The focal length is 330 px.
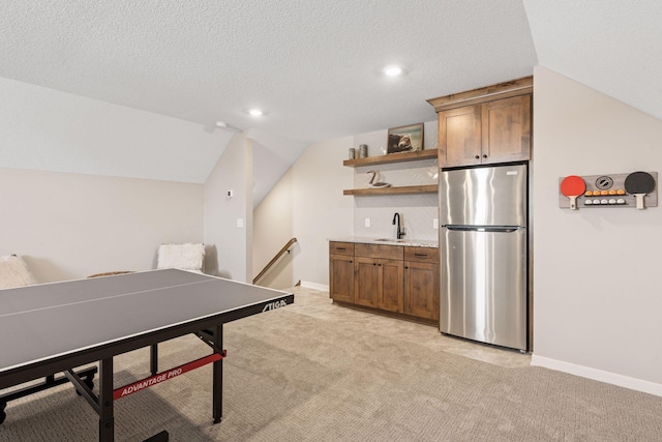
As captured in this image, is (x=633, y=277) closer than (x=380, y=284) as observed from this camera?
Yes

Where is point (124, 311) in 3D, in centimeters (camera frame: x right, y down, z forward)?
(-101, 44, 164)

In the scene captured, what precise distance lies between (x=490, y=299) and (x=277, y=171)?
3.84 meters

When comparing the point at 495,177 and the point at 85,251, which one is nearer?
the point at 495,177

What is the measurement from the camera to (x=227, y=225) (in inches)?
194

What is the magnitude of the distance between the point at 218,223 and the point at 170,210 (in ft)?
2.28

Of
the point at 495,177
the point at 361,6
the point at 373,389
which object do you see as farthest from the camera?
the point at 495,177

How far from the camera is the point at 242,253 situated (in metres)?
4.69

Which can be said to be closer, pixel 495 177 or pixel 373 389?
pixel 373 389

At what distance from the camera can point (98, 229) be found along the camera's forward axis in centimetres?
414

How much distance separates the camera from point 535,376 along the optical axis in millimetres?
2566

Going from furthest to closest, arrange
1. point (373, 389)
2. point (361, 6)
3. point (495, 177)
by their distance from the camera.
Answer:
point (495, 177), point (373, 389), point (361, 6)

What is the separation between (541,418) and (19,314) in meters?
2.90

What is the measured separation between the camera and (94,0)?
6.02 ft

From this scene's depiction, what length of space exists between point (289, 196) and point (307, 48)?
3.64 m

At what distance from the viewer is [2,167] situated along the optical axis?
345 cm

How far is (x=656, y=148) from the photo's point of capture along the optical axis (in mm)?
2322

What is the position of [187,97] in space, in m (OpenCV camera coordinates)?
(-1.44, -1.24, 3.36)

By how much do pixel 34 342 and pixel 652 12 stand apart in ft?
9.50

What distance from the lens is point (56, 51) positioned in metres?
2.39

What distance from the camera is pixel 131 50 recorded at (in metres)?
2.38

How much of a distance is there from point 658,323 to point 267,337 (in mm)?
3143

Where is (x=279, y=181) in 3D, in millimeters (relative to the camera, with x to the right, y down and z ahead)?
(-905, -695, 5891)
